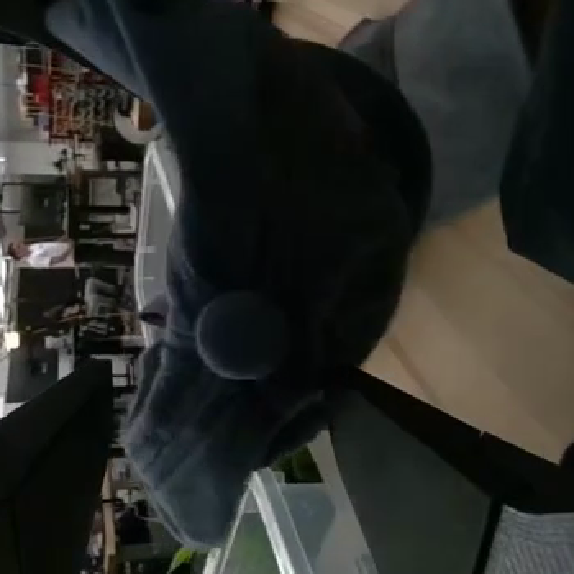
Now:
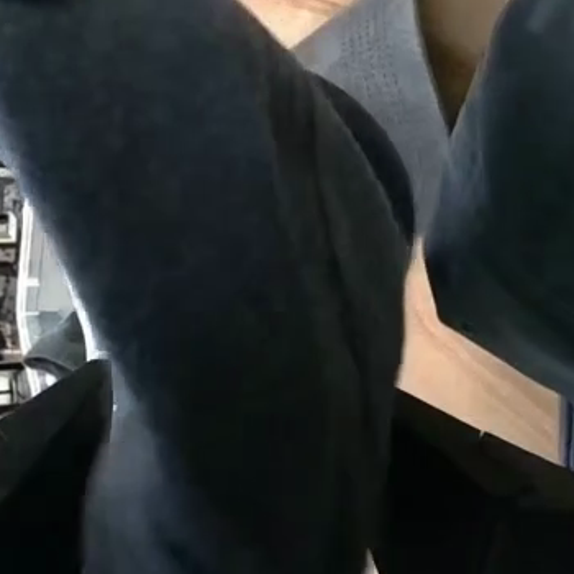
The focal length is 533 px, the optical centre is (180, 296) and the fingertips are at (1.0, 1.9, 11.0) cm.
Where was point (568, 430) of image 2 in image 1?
out of view
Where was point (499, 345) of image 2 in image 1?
[558, 263]
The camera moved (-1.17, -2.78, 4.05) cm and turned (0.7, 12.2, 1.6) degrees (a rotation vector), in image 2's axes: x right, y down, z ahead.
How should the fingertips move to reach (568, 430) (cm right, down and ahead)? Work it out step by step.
In image 1: out of view, so can't triangulate
Depth by eye ≈ 16.7 cm
Right of the camera ≈ 12.3 cm
Down from the camera ≈ 4.3 cm
From the fingertips = (right, down, depth) − fingertips = (12.3, 4.3, 16.7) − (1.0, 1.9, 11.0) = (11.3, 2.4, 5.7) cm
Would the fingertips close on that exact spot? no
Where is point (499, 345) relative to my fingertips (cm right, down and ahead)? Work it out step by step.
In image 1: (558, 263)
Lens distortion: small
With the camera's turn undone = (558, 263) rotated by (-0.7, -12.2, -1.6) degrees = (407, 265)
Disparity in x = 407 − 499 = -92 px
Pixels from centre = 407 − 180 = 227 px
Depth = (focal length × move right − pixels from centre × move ahead) / disparity = (533 × (-1.17) − 227 × 4.05) / (-92) = (-623.61 − 919.35) / (-92) = -1542.96 / (-92) = 16.8 cm
Right of the camera = (x − centre x) × depth / focal length = (499 − 180) × 16.8 / 533 = 10.1 cm
Down from the camera = (y − centre y) × depth / focal length = (345 − 296) × 16.8 / 533 = 1.5 cm
From the fingertips = (right, down, depth) − fingertips = (10.1, 1.5, 16.8) − (1.0, 1.9, 11.0) = (9.1, -0.4, 5.8) cm
Would the fingertips close on that exact spot? no
